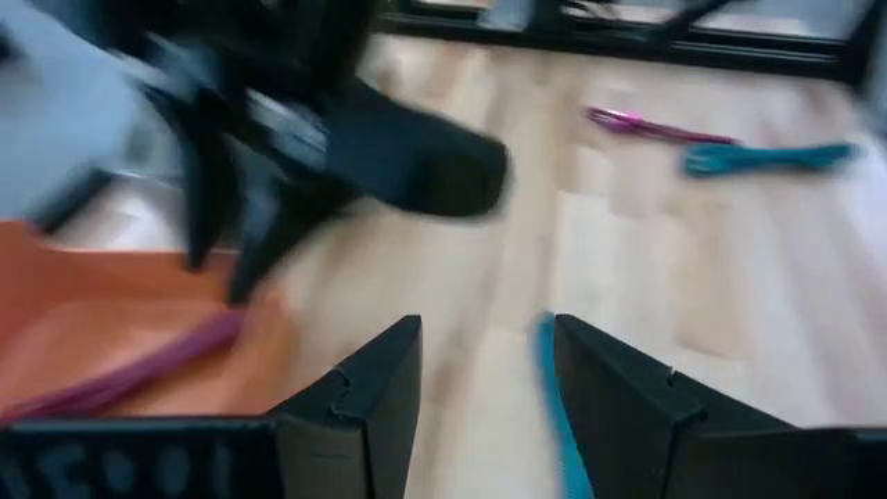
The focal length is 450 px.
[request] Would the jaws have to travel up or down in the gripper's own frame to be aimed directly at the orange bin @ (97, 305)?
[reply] down
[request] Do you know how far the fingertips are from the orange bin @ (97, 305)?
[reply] 337 mm
